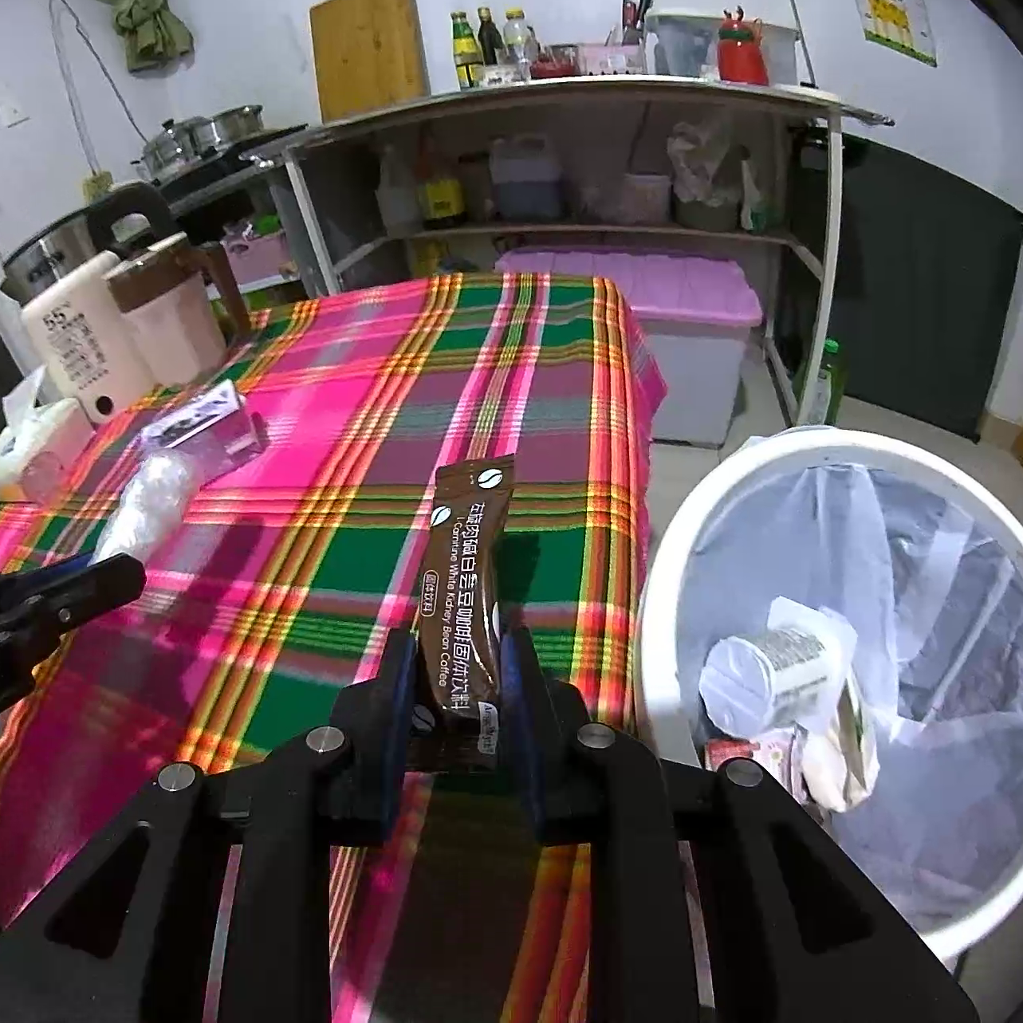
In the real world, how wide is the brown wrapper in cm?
2.1 cm
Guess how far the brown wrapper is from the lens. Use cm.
12.5 cm
